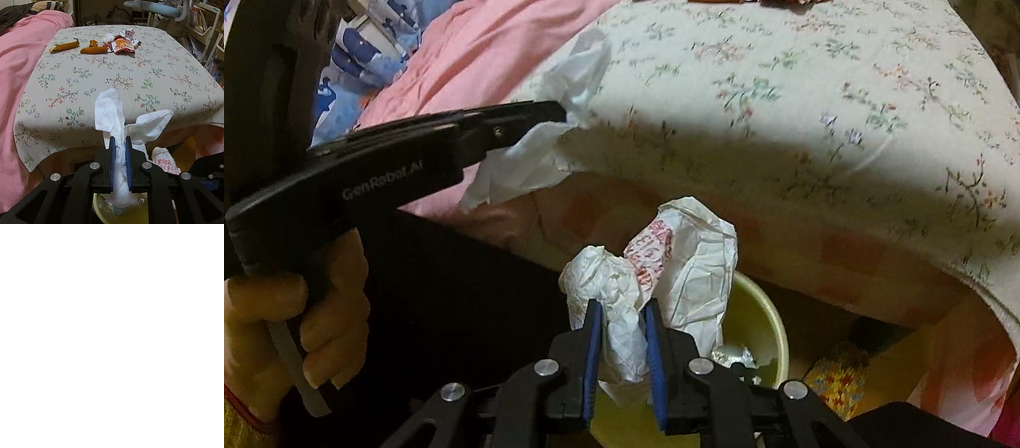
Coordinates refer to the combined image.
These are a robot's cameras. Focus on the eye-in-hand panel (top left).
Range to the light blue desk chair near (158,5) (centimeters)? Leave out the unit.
56.8
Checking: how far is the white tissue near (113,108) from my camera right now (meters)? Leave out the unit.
0.133
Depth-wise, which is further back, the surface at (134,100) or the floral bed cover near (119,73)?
floral bed cover near (119,73)
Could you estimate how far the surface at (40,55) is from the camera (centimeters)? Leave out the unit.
31.8
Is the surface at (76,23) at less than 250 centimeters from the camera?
yes
